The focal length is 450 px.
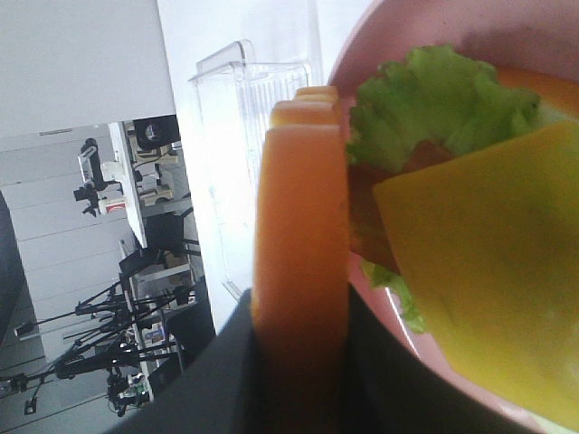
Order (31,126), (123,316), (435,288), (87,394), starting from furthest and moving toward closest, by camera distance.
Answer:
(87,394) > (123,316) > (31,126) > (435,288)

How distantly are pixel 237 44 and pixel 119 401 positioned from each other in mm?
3877

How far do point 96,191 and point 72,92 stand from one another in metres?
1.811

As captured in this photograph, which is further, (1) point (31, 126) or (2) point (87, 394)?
(2) point (87, 394)

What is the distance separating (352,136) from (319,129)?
0.368 feet

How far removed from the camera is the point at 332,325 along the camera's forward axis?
0.279ft

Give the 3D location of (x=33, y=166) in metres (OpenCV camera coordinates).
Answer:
(-2.405, -0.316, 4.275)

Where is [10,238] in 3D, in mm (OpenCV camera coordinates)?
(-2591, 349, 4235)

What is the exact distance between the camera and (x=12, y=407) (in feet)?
13.007

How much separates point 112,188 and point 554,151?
2.503 m

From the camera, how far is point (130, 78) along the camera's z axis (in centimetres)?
67.4

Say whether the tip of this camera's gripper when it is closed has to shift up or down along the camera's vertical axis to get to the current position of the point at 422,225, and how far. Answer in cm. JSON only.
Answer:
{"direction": "up", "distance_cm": 2.2}

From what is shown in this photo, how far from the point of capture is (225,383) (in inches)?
2.93

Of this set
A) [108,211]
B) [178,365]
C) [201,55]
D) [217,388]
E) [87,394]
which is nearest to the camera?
[217,388]

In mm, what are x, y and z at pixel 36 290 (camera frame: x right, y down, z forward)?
(-2441, 869, 4402)

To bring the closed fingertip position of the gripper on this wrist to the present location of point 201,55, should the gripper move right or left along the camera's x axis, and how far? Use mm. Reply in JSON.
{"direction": "left", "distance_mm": 99}

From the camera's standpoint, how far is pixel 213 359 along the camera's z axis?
8.3 centimetres

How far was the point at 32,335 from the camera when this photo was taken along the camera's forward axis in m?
4.292

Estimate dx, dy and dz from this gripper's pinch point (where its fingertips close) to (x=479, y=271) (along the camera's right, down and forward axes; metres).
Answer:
(0.058, -0.009, 0.020)

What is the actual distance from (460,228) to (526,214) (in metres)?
0.023

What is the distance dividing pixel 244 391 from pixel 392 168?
0.125 m

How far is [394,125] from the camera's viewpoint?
0.175m

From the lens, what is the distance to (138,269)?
3117 mm

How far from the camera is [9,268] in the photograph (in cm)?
421.2

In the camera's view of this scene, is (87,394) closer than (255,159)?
No

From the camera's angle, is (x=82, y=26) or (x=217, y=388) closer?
(x=217, y=388)

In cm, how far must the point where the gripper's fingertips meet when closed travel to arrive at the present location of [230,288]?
28.0
